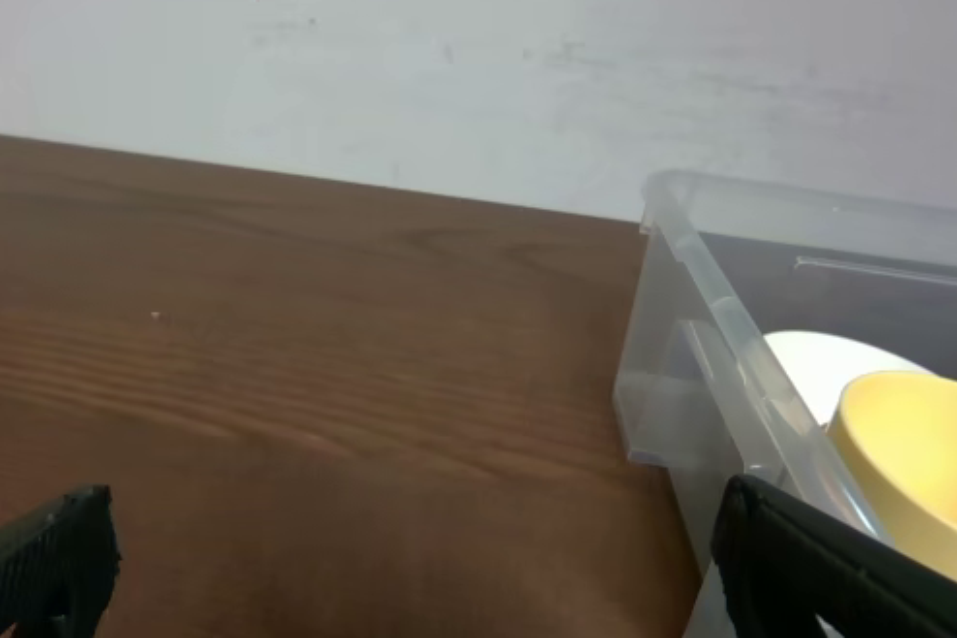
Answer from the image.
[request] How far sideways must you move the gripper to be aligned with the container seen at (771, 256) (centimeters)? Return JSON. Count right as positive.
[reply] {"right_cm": 21.3}
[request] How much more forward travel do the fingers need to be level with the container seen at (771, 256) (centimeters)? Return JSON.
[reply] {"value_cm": 26.1}
